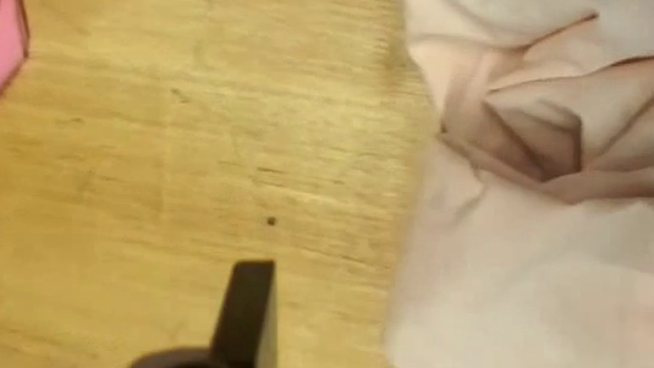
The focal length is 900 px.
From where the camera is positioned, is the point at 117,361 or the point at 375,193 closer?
the point at 375,193

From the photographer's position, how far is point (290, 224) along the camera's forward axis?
1.318 feet

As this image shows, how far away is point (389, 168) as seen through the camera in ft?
1.247

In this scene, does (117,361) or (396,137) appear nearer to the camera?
(396,137)

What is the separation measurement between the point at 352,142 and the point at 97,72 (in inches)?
4.70

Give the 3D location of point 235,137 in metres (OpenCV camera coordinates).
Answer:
(-0.040, -0.020, 0.394)

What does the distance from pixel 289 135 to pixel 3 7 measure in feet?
0.452

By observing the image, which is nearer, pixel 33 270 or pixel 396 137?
pixel 396 137

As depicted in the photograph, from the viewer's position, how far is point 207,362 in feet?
0.391

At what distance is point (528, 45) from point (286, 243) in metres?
0.149

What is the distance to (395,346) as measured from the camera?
33.9 cm

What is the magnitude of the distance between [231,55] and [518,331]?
16.6 centimetres

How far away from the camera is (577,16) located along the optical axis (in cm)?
28.8

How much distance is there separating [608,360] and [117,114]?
0.233 metres

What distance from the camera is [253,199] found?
0.402 meters

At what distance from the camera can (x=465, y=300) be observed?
1.004 feet

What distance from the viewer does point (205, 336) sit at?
435mm

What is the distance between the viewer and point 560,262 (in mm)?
291

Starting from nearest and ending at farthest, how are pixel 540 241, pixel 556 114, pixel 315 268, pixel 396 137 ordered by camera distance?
1. pixel 540 241
2. pixel 556 114
3. pixel 396 137
4. pixel 315 268

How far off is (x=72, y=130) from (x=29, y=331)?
116 mm

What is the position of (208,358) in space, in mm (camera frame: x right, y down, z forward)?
(-16, 23, 120)

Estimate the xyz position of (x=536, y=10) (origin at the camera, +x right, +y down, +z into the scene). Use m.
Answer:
(0.069, -0.057, 0.294)

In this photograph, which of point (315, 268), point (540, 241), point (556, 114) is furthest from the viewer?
point (315, 268)
